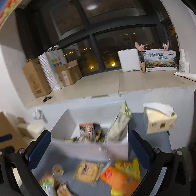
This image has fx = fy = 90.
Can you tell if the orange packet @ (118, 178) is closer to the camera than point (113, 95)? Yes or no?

yes

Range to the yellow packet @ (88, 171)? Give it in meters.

about 0.231m

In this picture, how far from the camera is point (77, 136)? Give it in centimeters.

about 41.3cm

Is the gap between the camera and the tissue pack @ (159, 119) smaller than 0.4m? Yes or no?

yes

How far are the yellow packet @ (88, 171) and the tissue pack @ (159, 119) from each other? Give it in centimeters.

about 30.3cm

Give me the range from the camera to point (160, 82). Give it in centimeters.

about 40.7cm

